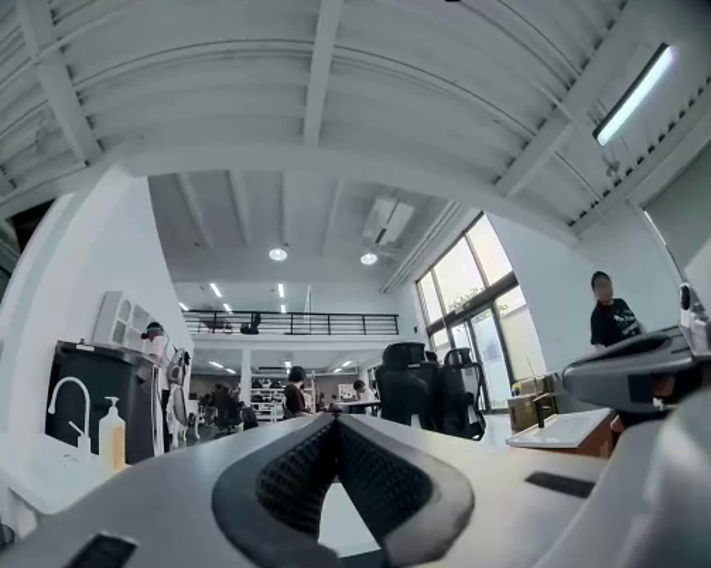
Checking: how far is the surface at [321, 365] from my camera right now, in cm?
712.7 cm

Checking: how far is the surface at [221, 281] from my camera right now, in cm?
608.1 cm

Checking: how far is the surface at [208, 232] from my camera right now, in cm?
588.3 cm

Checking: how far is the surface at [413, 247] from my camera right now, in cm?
642.0 cm

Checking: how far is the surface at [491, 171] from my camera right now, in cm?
188.1 cm

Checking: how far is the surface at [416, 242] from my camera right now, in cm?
629.3 cm

